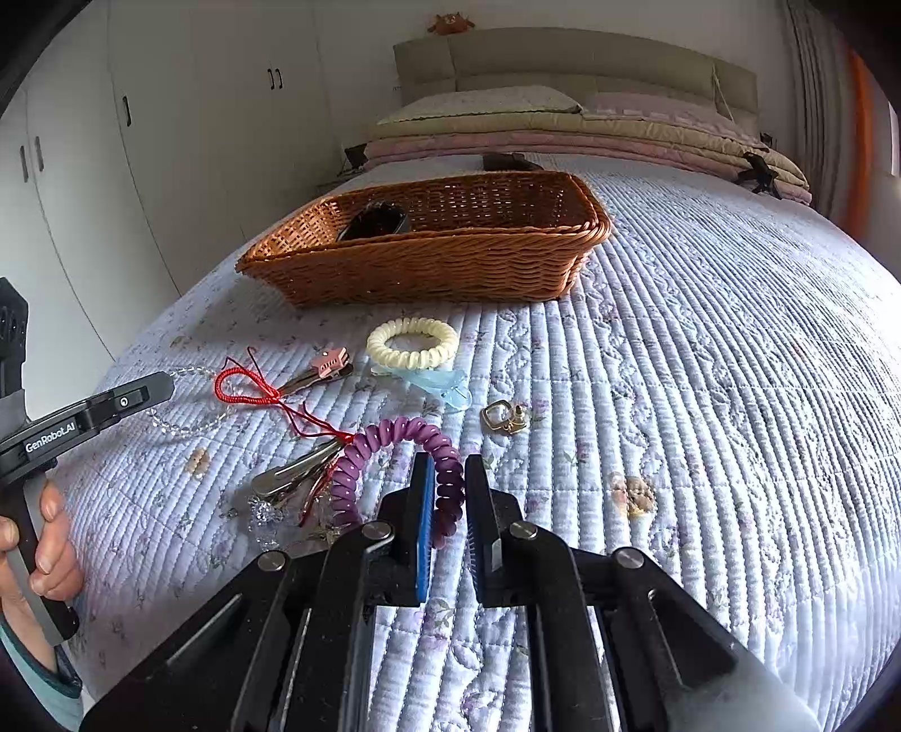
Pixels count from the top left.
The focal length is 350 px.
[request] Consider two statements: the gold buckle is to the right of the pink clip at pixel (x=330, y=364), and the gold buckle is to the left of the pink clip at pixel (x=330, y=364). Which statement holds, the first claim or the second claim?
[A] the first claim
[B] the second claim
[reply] A
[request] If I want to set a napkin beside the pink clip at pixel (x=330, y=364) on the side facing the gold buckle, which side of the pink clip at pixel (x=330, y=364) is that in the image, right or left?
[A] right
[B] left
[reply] A
